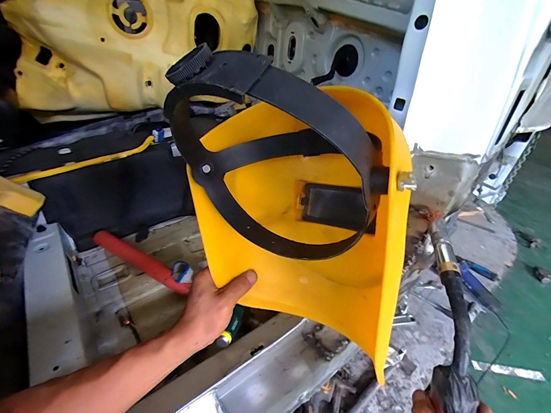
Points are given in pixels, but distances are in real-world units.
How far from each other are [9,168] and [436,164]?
1083mm

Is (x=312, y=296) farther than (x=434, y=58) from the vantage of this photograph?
Yes

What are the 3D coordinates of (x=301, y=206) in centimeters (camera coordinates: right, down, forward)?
(3.7, 0.0, 38.5)

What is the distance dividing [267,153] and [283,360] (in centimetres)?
34.6

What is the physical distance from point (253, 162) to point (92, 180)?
26.99 inches

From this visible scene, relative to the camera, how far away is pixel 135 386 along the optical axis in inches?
12.33

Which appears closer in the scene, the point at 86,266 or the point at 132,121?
the point at 86,266

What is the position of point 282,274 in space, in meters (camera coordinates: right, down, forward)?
(0.010, 0.099, 0.396)

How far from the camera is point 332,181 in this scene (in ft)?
1.200

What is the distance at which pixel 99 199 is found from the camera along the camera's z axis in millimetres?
809

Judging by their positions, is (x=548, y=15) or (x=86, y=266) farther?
(x=86, y=266)

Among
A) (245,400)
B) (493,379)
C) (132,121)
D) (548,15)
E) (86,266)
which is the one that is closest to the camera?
(548,15)

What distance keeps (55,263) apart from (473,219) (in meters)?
2.140

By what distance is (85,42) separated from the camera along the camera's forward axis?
0.981m

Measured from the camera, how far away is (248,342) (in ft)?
1.560

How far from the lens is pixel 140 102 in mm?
1100

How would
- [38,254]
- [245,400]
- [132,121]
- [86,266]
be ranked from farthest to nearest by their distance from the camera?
[132,121] → [86,266] → [38,254] → [245,400]

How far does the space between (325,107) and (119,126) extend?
1.091m

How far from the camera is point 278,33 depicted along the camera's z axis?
989 millimetres

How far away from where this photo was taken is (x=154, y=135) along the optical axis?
2.961 ft

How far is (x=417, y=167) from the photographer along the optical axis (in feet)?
1.365

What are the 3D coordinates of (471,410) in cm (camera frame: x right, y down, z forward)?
(19.8, 20.7, 27.6)

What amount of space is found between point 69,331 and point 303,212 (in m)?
0.478
